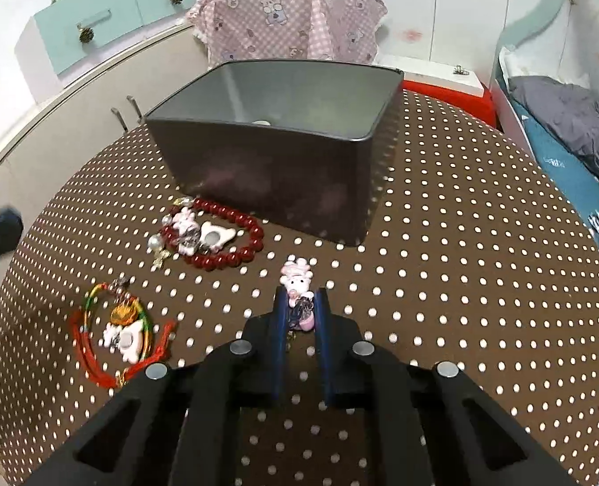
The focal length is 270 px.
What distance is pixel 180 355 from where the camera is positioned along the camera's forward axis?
0.120m

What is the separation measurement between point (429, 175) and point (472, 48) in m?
1.497

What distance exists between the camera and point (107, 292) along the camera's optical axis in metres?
0.145

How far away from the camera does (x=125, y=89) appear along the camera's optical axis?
0.597 m

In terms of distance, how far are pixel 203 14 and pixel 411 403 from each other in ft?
3.719

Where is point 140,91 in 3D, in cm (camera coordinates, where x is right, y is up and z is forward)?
(-49.5, 46.4, 65.0)

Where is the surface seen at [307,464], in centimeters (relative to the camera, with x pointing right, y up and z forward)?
(0.3, -9.2, 8.7)

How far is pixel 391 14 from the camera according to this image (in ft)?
3.287

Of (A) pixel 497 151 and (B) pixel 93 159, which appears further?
(B) pixel 93 159

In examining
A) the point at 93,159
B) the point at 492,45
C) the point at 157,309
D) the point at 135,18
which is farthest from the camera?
the point at 492,45

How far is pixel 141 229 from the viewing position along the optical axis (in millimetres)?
174

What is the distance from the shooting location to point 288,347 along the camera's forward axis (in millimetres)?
119

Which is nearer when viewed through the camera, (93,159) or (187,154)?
(187,154)

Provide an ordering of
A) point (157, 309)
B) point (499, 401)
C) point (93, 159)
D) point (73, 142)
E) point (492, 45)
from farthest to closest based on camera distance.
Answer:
point (492, 45) > point (73, 142) > point (93, 159) > point (157, 309) > point (499, 401)

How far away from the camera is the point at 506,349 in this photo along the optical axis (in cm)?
10.0

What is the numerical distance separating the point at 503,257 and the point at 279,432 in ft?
0.493

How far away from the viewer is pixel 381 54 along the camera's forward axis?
1.186 metres

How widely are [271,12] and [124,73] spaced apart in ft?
1.664

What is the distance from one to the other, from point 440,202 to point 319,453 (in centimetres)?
15.5

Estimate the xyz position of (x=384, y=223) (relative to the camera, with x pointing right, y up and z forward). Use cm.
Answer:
(4.9, 1.1, 15.4)

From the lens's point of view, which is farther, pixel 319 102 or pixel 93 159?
pixel 93 159

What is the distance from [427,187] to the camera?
16.6cm

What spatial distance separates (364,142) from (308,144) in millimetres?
23
